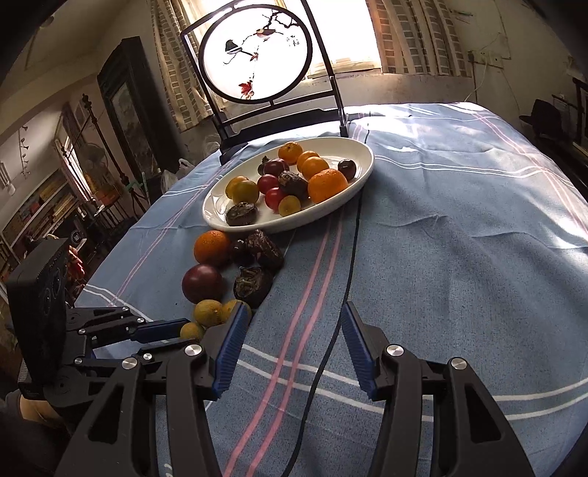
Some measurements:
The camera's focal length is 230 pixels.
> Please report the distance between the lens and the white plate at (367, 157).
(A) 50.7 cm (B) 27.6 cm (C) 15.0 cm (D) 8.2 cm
(B)
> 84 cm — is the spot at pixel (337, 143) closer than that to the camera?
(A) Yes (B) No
(A)
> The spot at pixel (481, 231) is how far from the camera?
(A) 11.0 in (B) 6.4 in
(B)
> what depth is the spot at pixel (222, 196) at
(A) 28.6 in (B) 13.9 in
(B)
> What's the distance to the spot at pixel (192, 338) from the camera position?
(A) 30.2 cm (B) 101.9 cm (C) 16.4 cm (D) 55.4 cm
(C)
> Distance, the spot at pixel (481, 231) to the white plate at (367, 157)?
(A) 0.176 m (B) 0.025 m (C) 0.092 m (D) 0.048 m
(A)
